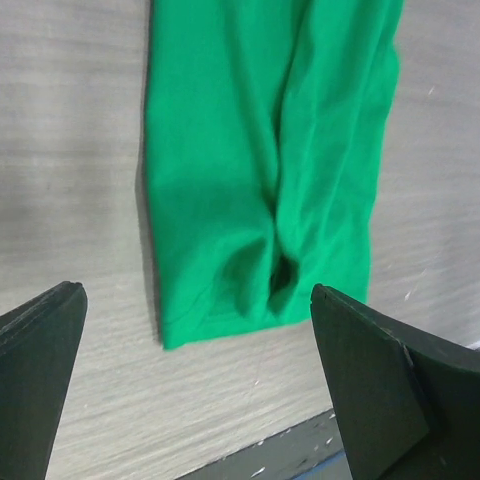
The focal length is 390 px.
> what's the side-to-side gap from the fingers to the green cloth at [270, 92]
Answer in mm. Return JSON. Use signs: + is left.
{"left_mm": -43}
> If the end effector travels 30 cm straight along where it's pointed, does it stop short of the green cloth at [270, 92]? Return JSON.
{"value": false}
